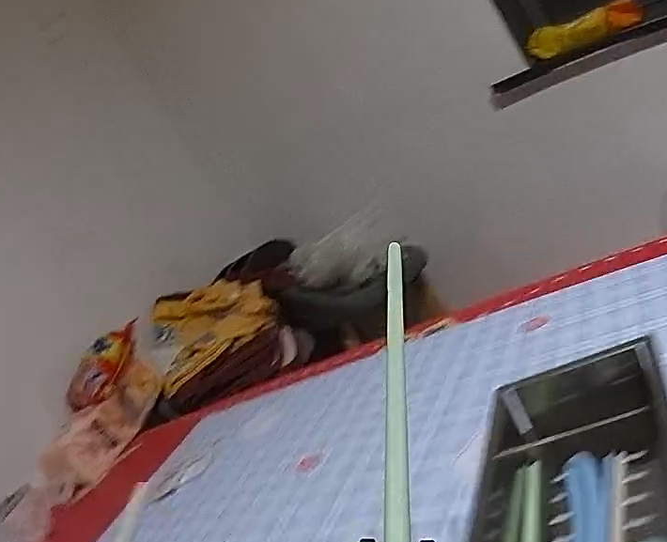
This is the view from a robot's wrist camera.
How much distance separates the camera from the surface at (643, 77) (meters)? Just the number. 1.035
From the camera's point of view, is the surface at (325, 402) more than 1.4m away? No.
From where this photo was taken, how far away is the surface at (329, 226) (meters)? Just the number. 1.462
Does the gap between the lens and the surface at (152, 272) exceed 0.7m? Yes.
